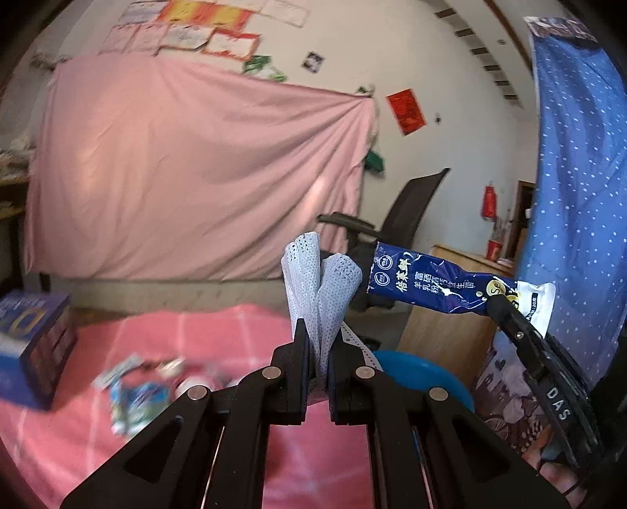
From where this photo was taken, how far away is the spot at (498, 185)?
Roughly 216 cm
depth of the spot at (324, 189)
Roughly 124 cm
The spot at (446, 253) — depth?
Roughly 76 cm
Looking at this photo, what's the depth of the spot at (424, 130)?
Roughly 148 cm
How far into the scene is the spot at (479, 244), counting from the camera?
Roughly 226 cm
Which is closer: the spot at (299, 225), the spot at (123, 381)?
The spot at (123, 381)
